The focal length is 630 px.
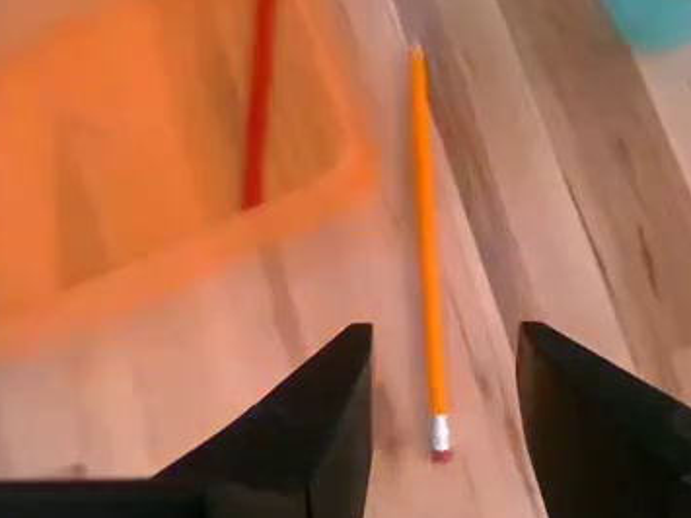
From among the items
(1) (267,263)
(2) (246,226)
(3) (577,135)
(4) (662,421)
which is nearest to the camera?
(4) (662,421)

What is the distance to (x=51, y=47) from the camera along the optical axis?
1.194ft

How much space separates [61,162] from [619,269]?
0.955 ft

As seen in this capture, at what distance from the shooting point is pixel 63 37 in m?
0.361

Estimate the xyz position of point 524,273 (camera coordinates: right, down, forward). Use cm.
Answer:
(7.7, 0.6, 26.4)

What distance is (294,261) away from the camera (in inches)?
11.82

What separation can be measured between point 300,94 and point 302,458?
265 millimetres

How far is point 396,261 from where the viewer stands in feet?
0.929

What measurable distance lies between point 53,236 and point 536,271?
25.3 cm

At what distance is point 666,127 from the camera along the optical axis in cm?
25.0

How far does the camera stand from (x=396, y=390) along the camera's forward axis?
0.278m

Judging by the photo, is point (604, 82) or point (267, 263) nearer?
point (604, 82)

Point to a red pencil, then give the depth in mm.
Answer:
(261, 65), 316 mm

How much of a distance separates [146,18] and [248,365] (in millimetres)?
193

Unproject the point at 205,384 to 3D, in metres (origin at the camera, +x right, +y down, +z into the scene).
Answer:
(-0.066, 0.060, 0.310)

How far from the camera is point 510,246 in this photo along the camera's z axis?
26.7 centimetres

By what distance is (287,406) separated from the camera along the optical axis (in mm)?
74
